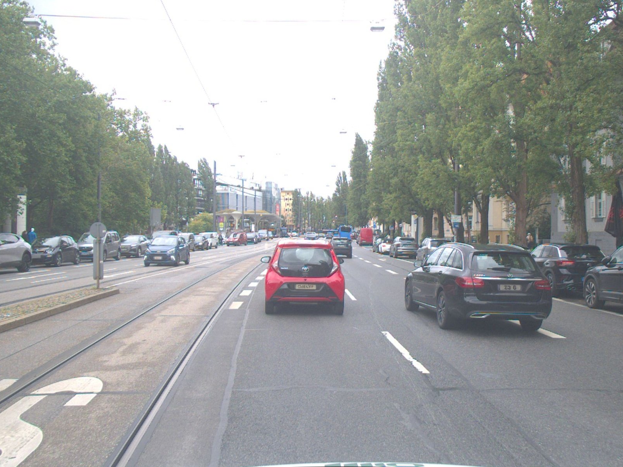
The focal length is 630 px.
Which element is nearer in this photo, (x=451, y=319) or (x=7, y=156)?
(x=451, y=319)

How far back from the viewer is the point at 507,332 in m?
10.5

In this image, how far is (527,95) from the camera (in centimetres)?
3219

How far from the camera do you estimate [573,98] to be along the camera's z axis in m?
23.3

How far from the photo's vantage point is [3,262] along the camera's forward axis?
26360mm

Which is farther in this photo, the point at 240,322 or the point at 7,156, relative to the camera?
the point at 7,156

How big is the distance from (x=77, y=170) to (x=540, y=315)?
169 feet

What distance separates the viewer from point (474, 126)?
36.3 meters

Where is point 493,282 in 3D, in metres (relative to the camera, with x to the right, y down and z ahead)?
(2.79, 0.72, 9.55)

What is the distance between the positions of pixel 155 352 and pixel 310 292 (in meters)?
4.14

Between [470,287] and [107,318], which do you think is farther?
[107,318]

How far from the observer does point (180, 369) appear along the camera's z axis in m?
7.21

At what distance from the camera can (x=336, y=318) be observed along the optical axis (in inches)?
473

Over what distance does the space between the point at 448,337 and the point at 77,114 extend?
49531 millimetres

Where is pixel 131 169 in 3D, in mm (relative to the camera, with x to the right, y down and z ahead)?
(-22655, -7624, 80250)

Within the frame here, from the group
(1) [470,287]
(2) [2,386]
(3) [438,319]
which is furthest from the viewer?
(3) [438,319]

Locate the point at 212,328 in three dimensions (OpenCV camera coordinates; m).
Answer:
(-1.67, 1.52, 10.68)

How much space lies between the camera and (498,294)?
962 centimetres

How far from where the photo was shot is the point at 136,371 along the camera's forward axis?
7.18m

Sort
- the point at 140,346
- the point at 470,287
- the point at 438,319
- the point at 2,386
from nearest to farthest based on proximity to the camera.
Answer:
the point at 2,386, the point at 140,346, the point at 470,287, the point at 438,319

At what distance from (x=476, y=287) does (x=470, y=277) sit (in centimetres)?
17

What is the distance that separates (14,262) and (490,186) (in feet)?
85.2

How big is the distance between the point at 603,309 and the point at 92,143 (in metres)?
51.0
